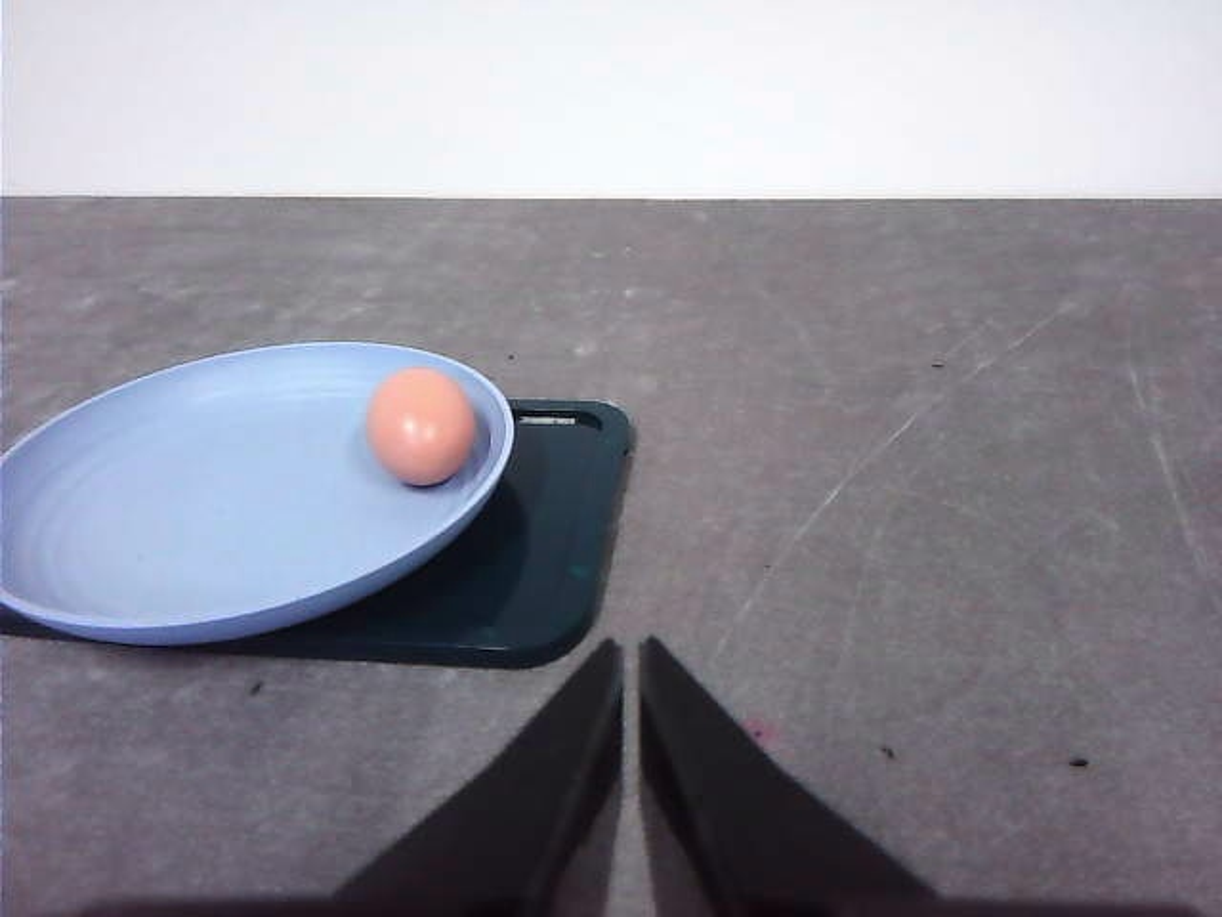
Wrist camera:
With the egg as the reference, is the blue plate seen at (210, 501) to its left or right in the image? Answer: Left.
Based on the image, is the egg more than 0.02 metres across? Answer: Yes.
